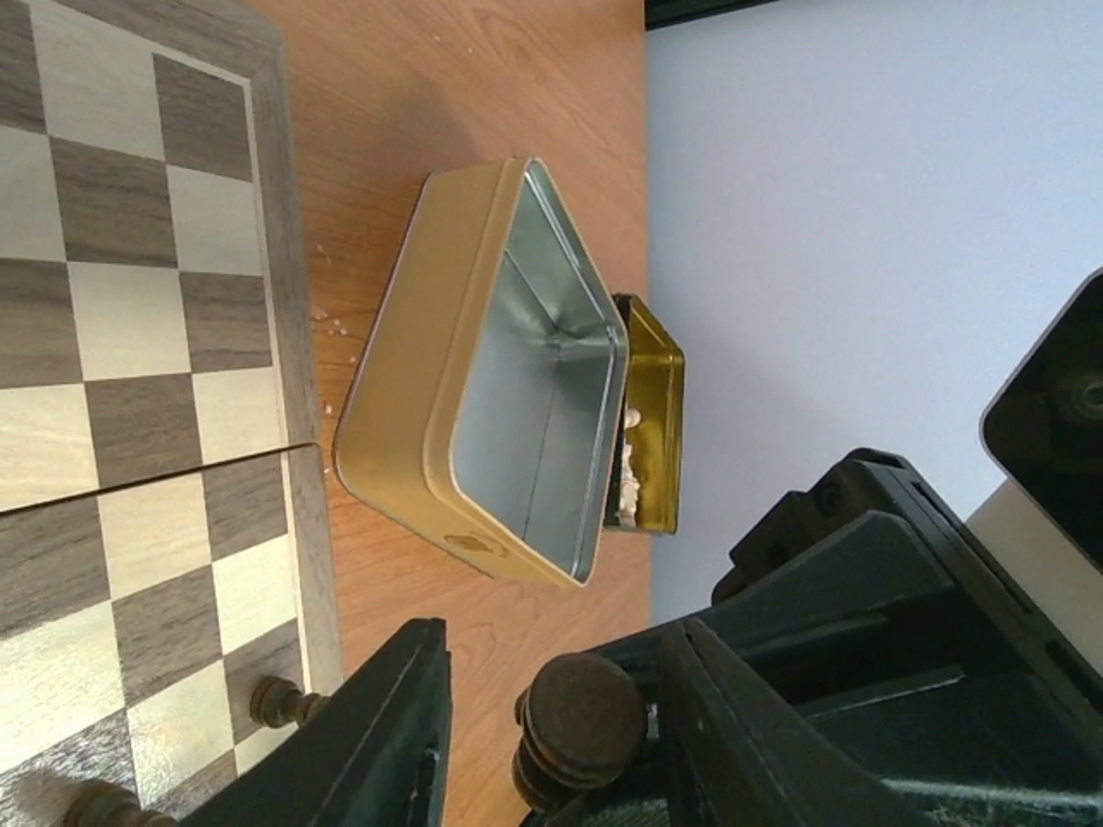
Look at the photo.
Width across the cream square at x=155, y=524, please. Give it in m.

~0.028 meters

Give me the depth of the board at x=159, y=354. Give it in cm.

~18.6 centimeters

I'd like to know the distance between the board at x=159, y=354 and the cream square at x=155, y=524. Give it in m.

~0.047 meters

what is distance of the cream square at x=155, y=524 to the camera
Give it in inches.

~7.3 inches

